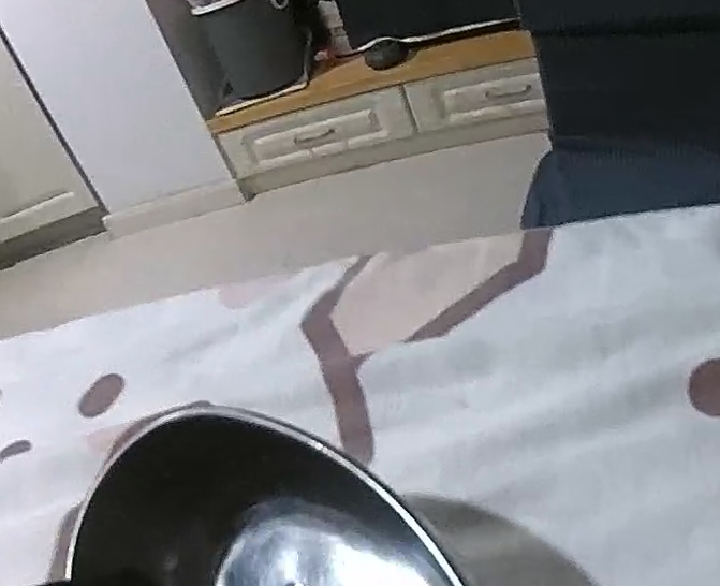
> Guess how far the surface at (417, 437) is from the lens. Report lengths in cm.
25.9 centimeters
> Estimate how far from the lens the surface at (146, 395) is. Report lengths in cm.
33.2 centimeters
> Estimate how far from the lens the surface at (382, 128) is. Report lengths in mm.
1974 millimeters
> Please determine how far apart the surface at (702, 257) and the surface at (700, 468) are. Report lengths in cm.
9.6 centimeters
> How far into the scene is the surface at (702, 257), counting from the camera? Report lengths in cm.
27.6 centimeters
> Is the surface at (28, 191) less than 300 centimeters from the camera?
yes
